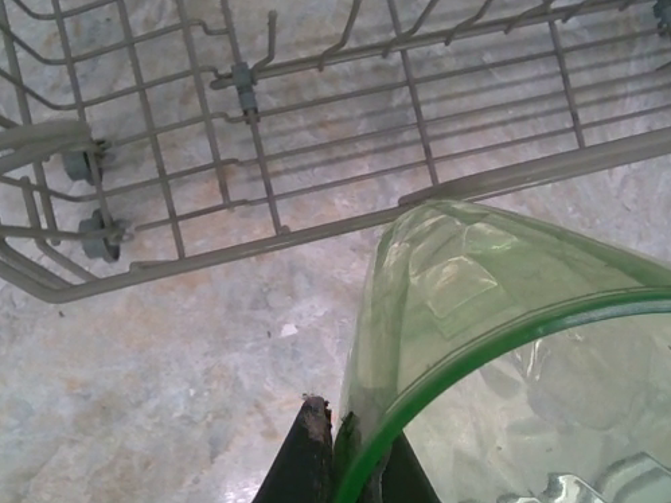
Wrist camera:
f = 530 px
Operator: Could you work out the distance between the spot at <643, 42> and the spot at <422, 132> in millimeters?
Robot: Approx. 194 millimeters
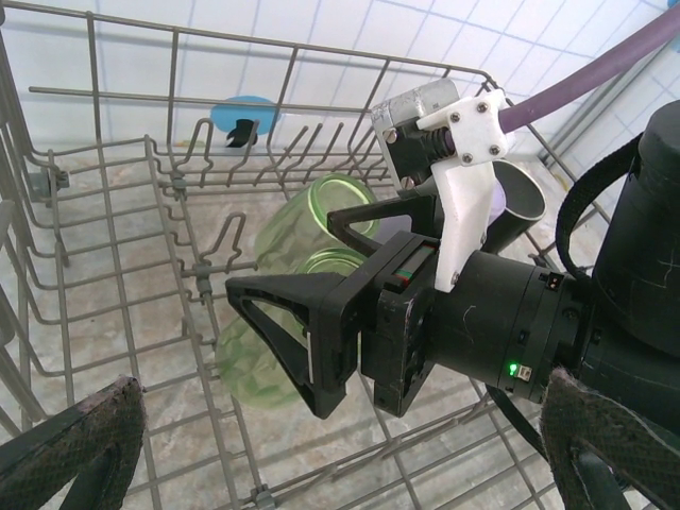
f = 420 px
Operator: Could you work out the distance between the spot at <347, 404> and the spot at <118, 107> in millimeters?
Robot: Approx. 392 millimeters
